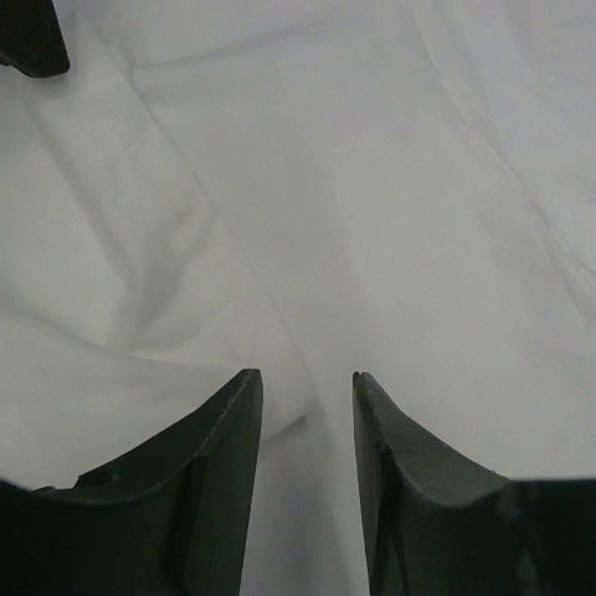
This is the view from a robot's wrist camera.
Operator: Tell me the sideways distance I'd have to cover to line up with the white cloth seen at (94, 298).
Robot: 0.081 metres left
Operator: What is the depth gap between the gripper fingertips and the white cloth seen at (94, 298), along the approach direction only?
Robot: approximately 0.041 metres
